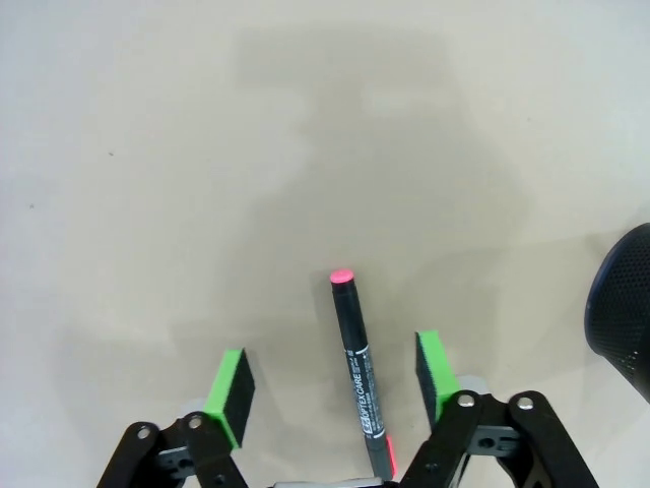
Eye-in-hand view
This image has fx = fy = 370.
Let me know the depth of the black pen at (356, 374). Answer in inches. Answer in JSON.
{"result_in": 6}
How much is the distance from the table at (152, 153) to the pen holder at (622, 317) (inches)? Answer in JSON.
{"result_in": 9}
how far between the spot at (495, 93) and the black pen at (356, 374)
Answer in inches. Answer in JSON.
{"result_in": 5}
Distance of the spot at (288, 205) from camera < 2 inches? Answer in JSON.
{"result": false}
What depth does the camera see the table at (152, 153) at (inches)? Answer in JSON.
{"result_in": 5}
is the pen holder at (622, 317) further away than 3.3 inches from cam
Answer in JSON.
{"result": true}
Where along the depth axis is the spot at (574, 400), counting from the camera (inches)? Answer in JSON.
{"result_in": 7}
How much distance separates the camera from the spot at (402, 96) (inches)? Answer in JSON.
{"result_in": 5}
